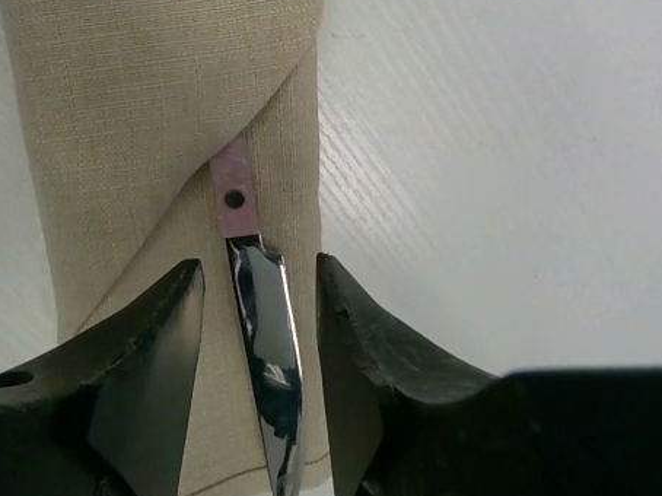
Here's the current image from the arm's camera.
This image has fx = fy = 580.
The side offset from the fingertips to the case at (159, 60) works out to 27 millimetres left.
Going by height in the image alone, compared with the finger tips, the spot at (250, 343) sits lower.
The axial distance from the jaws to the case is 49 millimetres.
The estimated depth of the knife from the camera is 195 millimetres.
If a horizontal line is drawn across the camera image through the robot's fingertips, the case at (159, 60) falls above it.
